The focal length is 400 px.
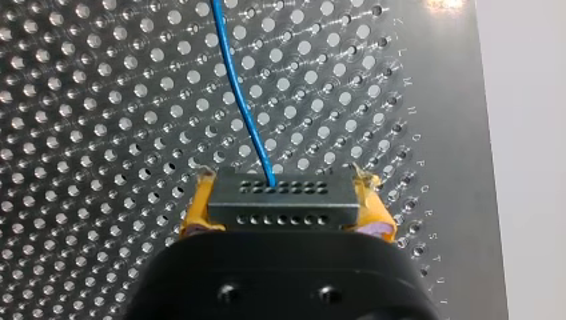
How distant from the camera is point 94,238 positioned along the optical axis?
329mm

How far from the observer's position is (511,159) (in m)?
0.316

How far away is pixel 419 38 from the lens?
0.926ft

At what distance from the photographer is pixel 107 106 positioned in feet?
0.967

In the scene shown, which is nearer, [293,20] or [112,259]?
[293,20]

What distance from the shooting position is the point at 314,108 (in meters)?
0.291

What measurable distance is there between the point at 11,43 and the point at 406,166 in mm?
305

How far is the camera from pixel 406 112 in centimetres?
30.5

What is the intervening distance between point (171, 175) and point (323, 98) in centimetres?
13.0

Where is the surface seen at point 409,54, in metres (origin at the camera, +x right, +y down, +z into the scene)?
(0.088, -0.083, 0.286)

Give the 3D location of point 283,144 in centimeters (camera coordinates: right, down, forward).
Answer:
(-0.1, -2.0, 30.0)

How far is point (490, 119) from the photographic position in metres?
0.306

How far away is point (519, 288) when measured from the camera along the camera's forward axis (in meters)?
0.350

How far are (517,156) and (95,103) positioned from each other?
323 mm

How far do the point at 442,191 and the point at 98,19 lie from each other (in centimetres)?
28.5

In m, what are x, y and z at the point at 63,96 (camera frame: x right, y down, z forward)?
(-0.161, -0.054, 0.295)

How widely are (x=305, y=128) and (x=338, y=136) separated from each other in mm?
26

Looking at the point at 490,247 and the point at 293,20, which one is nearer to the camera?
the point at 293,20

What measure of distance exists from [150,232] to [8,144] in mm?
125

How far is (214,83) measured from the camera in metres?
0.286
